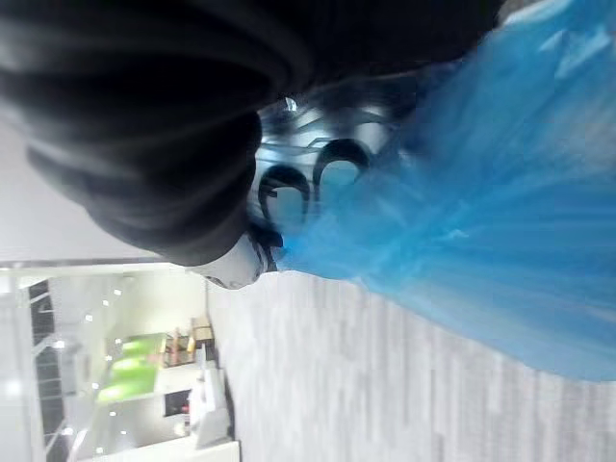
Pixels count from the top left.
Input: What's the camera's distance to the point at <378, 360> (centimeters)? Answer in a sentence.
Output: It's 107.1 centimetres away.
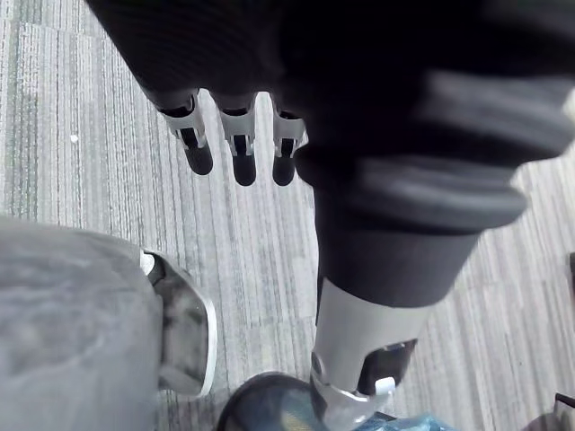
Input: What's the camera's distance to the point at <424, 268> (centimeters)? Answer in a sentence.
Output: It's 6.7 centimetres away.
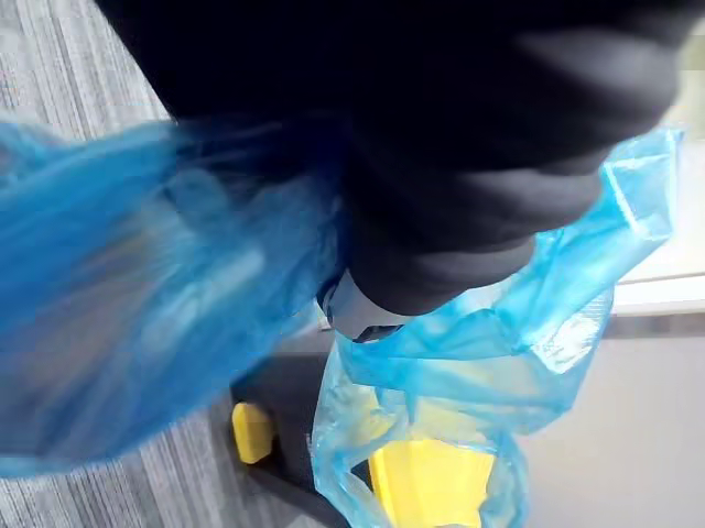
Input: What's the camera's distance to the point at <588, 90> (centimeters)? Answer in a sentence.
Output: It's 3.8 centimetres away.
